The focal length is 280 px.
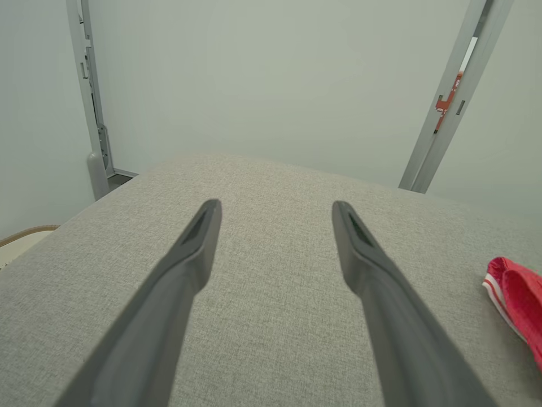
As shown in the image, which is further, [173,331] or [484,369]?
[484,369]

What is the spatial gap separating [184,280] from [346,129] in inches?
28.89

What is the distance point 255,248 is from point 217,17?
647 millimetres

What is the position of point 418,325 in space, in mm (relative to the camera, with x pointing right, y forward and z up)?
(33, 62, -27)

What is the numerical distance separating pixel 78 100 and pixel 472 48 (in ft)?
2.96

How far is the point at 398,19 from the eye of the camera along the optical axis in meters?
0.59

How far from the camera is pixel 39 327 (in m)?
0.20

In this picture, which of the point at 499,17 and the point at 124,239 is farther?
the point at 499,17

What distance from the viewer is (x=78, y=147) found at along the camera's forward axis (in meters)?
0.64

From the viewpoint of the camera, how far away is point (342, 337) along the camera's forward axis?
0.738 feet

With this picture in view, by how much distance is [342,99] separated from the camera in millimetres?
701

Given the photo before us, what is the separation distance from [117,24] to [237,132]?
445mm

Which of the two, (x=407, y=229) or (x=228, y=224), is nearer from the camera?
(x=228, y=224)

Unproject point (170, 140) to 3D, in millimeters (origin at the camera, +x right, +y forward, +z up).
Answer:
(-324, 875, 204)

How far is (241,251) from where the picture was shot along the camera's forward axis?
289 millimetres

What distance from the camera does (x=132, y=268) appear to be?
0.845 ft

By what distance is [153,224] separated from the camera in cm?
31.4

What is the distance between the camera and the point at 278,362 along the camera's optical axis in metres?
0.20

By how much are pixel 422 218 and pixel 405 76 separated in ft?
1.40

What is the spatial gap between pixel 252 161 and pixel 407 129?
17.58 inches

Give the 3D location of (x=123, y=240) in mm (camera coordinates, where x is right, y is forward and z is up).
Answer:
(-156, 288, -39)

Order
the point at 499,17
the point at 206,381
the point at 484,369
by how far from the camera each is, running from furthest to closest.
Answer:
the point at 499,17 > the point at 484,369 > the point at 206,381

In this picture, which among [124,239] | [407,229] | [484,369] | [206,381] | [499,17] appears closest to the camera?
[206,381]
